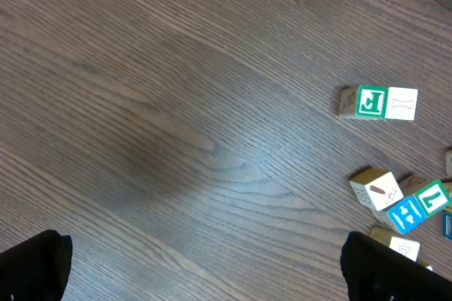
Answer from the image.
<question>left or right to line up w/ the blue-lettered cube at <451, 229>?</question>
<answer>Right.</answer>
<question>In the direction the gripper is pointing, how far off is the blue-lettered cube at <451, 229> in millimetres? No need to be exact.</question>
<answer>153 mm.</answer>
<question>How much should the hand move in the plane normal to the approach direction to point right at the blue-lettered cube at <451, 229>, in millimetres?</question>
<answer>274 mm right / 131 mm down.</answer>
